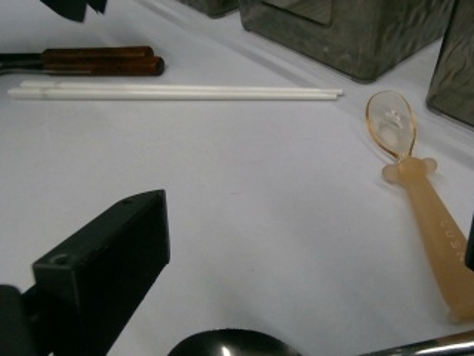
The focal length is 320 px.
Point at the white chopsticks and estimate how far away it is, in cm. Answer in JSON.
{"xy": [171, 92], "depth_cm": 23.2}
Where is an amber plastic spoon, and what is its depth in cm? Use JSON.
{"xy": [418, 198], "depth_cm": 15.1}
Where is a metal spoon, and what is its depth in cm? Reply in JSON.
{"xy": [225, 341], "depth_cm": 11.2}
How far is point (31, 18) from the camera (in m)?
0.353
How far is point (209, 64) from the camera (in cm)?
26.0
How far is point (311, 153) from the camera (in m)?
0.185
